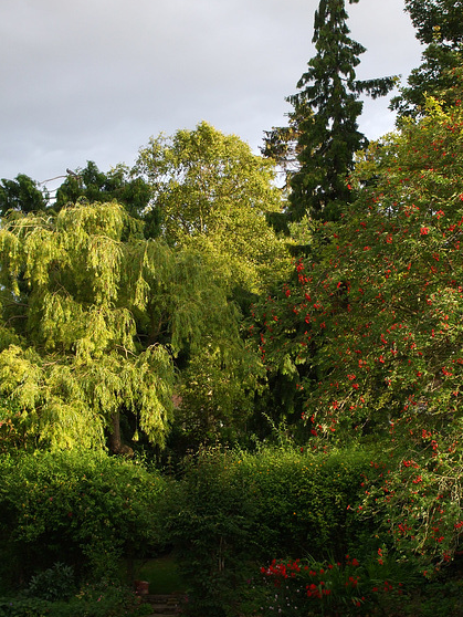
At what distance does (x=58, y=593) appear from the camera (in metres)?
11.1

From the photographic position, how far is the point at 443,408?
605cm

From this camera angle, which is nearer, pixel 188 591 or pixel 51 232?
pixel 188 591

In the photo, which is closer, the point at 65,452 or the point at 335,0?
the point at 65,452

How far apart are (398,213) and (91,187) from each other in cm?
1369

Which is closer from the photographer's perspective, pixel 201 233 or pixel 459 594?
pixel 459 594

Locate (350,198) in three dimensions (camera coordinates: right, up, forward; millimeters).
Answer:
(3091, 2848, 16944)

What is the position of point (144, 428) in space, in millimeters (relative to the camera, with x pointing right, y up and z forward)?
(-1840, -2527, 13888)

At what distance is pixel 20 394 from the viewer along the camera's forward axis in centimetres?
1234

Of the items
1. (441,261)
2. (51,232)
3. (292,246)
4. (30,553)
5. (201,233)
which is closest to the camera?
(441,261)

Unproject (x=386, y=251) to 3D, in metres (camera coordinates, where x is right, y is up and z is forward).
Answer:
(1.69, 0.62, 7.16)

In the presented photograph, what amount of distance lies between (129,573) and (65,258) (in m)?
6.46

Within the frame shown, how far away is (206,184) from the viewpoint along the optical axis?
1066 inches

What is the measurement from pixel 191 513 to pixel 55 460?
3144 millimetres

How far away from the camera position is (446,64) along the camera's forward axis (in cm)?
1724

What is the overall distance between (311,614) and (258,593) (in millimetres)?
989

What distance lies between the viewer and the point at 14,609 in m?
10.7

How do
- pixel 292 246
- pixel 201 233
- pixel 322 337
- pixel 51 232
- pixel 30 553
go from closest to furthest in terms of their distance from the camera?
pixel 322 337
pixel 30 553
pixel 51 232
pixel 292 246
pixel 201 233

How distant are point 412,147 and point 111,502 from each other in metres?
7.38

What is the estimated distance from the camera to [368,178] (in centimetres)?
1175

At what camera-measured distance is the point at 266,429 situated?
61.9ft

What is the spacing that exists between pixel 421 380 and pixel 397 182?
2312 millimetres

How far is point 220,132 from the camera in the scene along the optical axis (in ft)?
89.5
